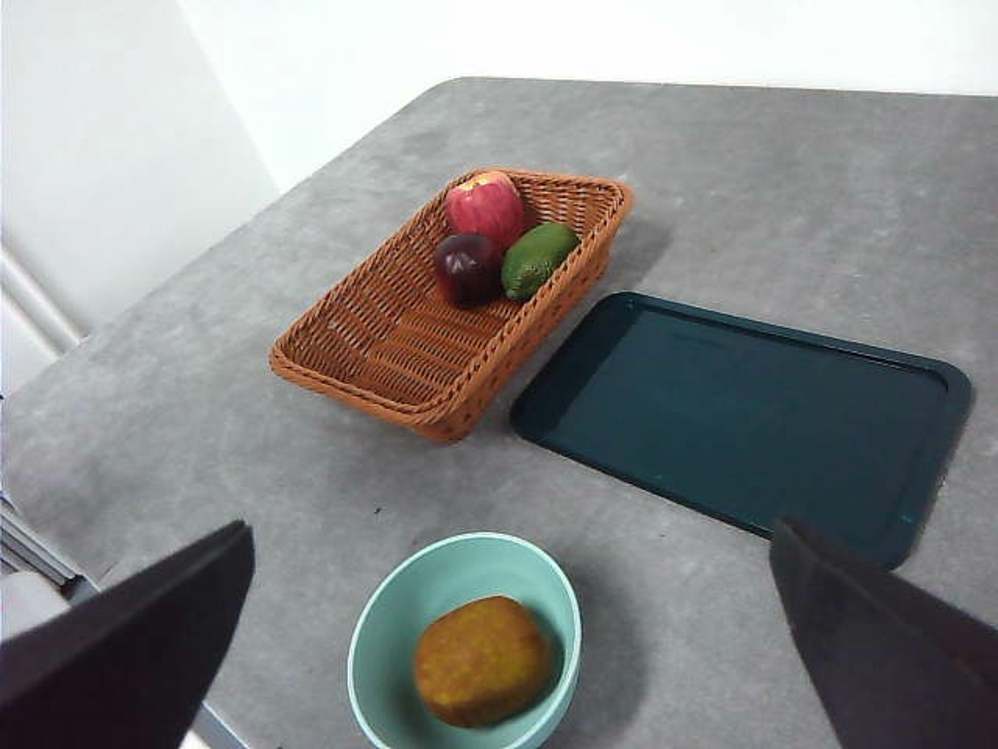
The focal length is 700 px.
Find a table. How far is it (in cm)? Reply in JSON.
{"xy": [236, 439], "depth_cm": 58.3}
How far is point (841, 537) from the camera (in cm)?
38.7
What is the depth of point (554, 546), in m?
0.435
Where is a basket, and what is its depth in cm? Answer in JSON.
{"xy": [407, 345], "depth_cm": 59.8}
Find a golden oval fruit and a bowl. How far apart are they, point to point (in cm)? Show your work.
Golden oval fruit: at (485, 660), depth ≈ 34.5 cm
Bowl: at (392, 626), depth ≈ 37.5 cm
Offset across the image ≈ 5.1 cm
Depth offset = 37.5 − 34.5 = 3.0 cm
Straight-line distance = √(offset across the image² + depth offset²) = √(5.1² + 3.0²) = 5.9 cm
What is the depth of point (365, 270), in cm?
60.2
